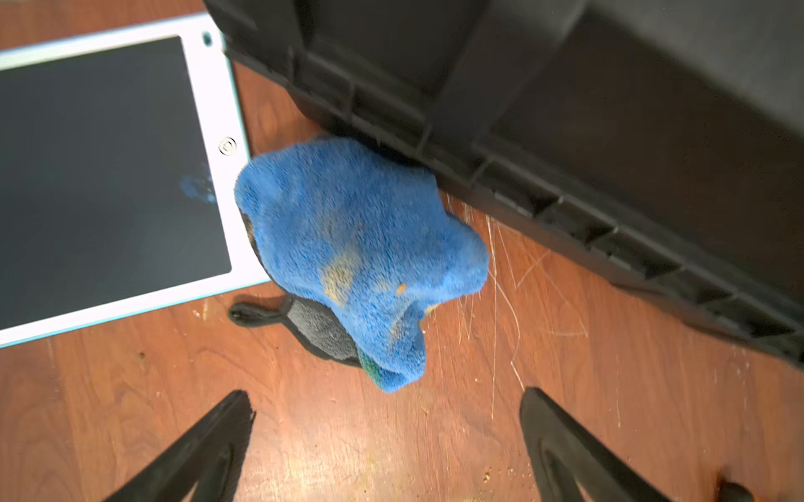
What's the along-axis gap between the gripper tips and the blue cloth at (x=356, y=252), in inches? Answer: 2.3 inches
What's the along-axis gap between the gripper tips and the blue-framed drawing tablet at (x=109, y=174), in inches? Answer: 5.3 inches
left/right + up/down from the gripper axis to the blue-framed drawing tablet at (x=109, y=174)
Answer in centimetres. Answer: Left 20.1 centimetres and up 4.3 centimetres
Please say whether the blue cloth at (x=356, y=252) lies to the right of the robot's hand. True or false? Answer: False
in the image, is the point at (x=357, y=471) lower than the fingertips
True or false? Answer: True
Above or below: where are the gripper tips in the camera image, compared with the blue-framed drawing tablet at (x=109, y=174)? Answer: Below
